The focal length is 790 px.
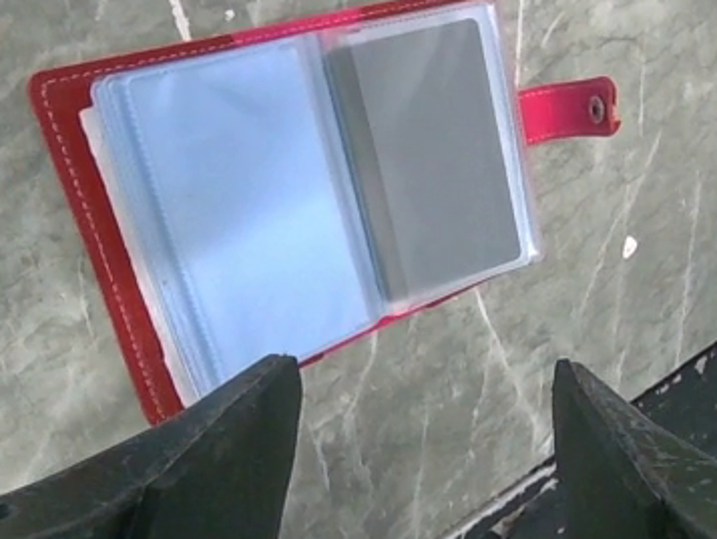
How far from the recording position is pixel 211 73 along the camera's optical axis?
0.222m

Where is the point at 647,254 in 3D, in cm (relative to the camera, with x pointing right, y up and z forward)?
(13.4, 0.7, 35.3)

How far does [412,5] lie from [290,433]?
171 millimetres

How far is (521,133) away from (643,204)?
106 mm

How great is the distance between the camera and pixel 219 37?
0.234 meters

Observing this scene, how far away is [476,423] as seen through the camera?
12.12 inches

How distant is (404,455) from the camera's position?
29.1cm

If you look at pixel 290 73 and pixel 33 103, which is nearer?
pixel 33 103

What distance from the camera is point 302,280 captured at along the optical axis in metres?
0.245

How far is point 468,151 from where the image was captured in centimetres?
26.6

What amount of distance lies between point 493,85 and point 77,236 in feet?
0.457

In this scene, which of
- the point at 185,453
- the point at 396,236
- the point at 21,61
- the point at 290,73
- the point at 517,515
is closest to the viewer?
the point at 185,453

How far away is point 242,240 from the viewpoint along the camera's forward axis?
0.233m

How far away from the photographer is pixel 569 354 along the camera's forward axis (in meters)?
0.332

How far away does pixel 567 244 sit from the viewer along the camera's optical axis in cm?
32.3

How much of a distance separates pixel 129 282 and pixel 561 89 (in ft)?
0.548

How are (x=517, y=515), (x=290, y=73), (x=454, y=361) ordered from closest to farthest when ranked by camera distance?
(x=290, y=73), (x=454, y=361), (x=517, y=515)

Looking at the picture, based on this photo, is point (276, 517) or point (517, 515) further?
point (517, 515)

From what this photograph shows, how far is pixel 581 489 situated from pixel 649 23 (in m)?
0.280

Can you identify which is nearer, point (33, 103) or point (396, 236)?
point (33, 103)

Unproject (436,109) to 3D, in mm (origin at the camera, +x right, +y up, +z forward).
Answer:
(26, 53, 259)

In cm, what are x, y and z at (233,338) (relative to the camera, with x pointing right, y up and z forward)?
(-3.5, -2.0, 23.5)

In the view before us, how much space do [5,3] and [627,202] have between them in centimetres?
24.9
